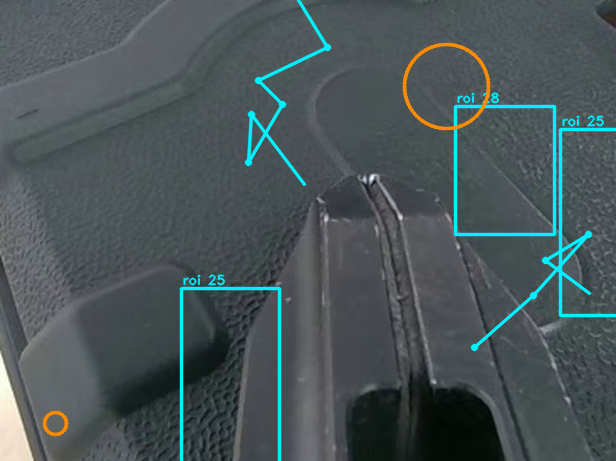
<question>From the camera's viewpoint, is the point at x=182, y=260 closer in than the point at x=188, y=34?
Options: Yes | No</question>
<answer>Yes</answer>
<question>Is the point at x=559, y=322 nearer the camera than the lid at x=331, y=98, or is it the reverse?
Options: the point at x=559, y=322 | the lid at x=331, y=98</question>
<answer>the point at x=559, y=322</answer>
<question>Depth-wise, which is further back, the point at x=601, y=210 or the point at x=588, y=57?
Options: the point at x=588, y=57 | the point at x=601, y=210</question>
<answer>the point at x=588, y=57</answer>
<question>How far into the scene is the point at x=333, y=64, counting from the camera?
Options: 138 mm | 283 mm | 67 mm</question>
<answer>138 mm</answer>
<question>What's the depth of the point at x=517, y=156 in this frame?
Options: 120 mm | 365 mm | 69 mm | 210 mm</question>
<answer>120 mm</answer>
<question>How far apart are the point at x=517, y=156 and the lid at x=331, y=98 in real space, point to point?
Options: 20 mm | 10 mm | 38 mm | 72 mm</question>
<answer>38 mm</answer>
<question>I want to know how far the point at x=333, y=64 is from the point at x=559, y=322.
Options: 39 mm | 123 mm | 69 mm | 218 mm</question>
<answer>69 mm</answer>
